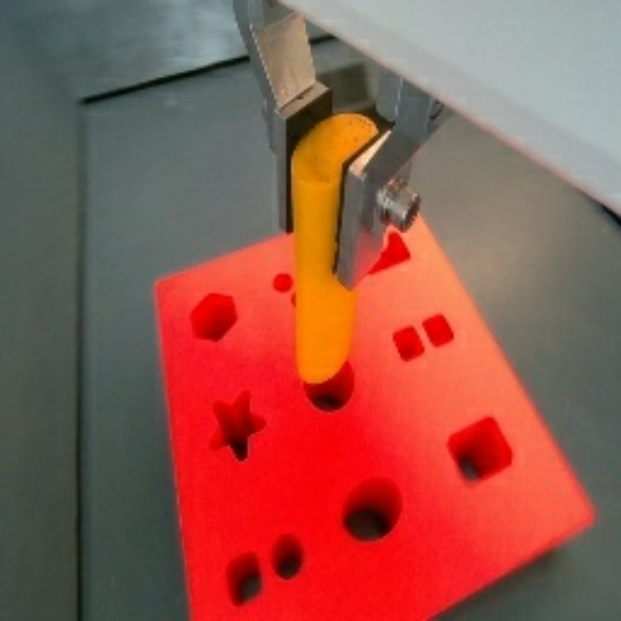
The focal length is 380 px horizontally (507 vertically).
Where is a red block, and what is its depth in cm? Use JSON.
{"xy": [406, 483], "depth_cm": 22.8}
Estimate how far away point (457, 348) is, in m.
0.270
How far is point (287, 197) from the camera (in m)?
0.138
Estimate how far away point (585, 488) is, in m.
0.272
